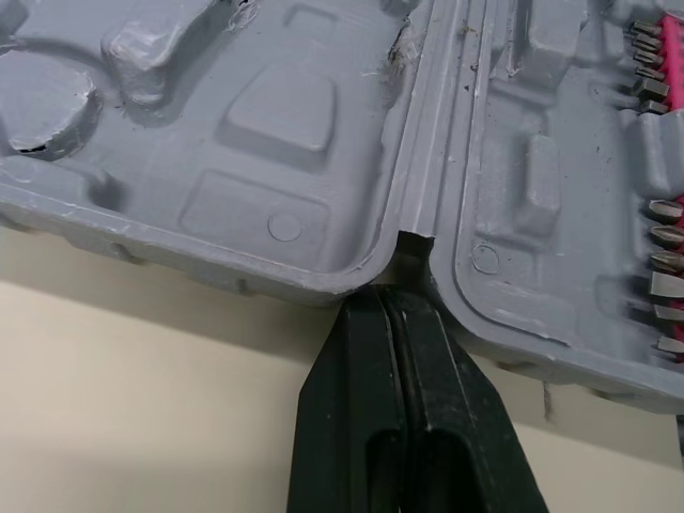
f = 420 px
**Which is at a greater distance from the camera, the point at (612, 313) or the point at (439, 308)?**
the point at (612, 313)

**Depth estimate for the point at (202, 417), please. [millimeters]**
~88 millimeters

**Need the farther of the point at (552, 199) and the point at (181, 479) from the camera.**
the point at (552, 199)

